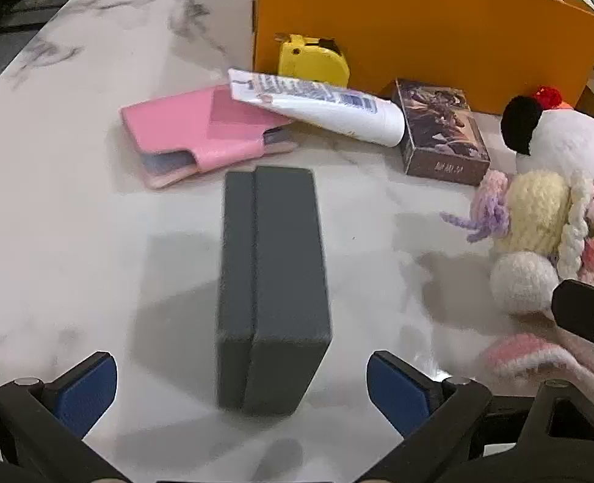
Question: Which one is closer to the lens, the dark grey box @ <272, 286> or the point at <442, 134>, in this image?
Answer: the dark grey box @ <272, 286>

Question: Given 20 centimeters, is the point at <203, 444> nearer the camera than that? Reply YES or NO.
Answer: YES

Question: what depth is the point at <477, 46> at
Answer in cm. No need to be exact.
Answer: 31 centimeters

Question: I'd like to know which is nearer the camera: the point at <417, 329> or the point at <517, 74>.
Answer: the point at <417, 329>

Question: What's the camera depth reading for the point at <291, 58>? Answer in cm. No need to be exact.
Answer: 29 centimeters

